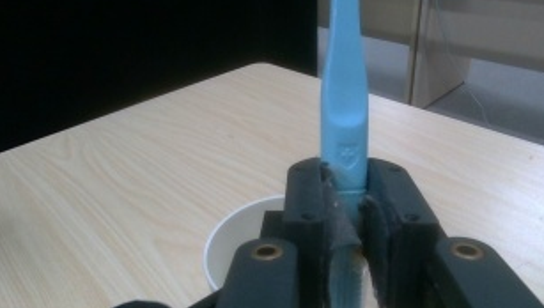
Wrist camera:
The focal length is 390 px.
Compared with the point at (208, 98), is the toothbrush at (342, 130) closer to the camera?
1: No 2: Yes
2

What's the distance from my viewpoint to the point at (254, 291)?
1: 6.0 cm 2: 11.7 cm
1

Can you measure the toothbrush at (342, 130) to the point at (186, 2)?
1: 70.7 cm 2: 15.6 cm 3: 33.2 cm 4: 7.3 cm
1

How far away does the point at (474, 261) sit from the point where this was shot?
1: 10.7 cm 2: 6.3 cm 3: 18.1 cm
2

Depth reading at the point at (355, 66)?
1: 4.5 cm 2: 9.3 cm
2

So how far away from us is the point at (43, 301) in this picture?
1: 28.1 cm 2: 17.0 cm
1

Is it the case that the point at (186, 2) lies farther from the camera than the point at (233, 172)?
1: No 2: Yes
2

